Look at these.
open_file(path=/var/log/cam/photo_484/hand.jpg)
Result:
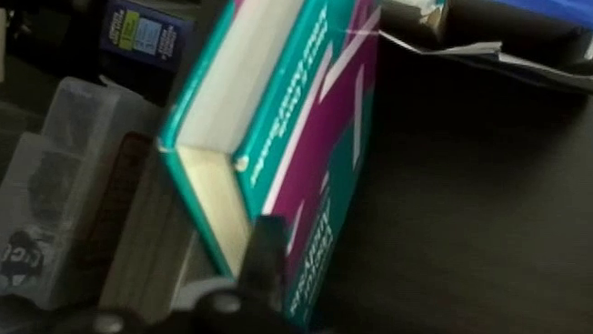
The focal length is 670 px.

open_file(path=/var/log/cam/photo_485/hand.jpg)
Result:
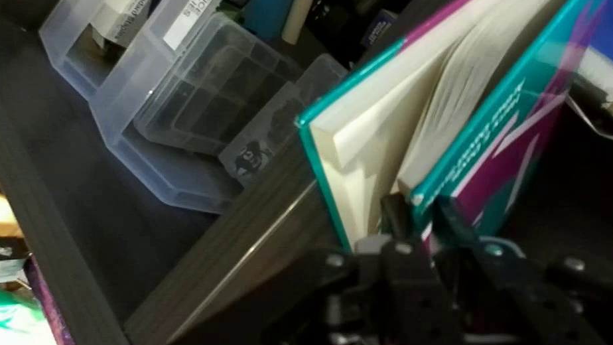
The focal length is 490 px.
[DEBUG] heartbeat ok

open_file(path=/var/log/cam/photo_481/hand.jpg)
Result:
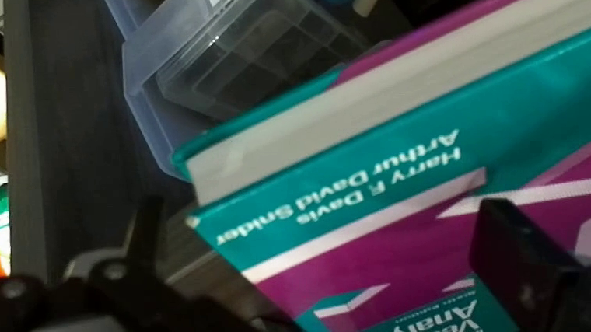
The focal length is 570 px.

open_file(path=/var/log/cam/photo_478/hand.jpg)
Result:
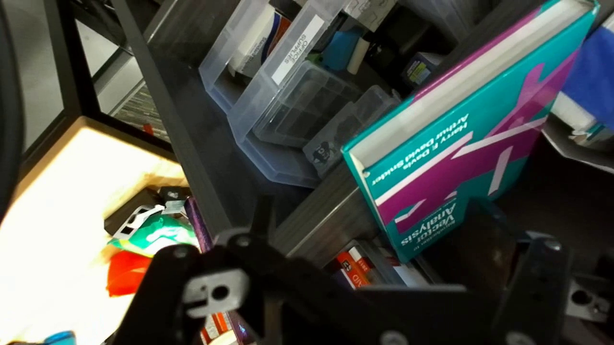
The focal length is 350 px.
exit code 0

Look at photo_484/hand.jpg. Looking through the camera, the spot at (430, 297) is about 523 mm away.
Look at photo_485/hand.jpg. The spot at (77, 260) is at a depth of 248 mm.
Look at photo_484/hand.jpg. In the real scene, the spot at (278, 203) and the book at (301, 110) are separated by 32 mm, point to point.
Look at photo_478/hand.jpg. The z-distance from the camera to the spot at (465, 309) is 89 mm.
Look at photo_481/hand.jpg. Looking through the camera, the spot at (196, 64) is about 378 mm away.
